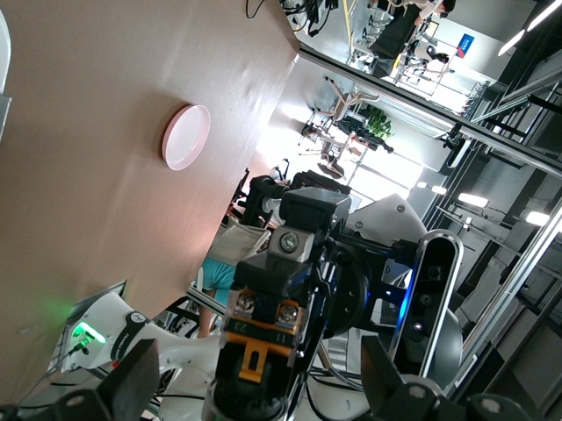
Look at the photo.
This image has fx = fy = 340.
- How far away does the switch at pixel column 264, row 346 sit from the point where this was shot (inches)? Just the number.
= 6.5
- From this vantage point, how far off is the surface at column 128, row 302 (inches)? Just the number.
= 41.7
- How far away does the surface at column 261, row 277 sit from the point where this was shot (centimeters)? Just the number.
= 17.2
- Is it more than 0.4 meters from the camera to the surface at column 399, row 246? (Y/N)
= N
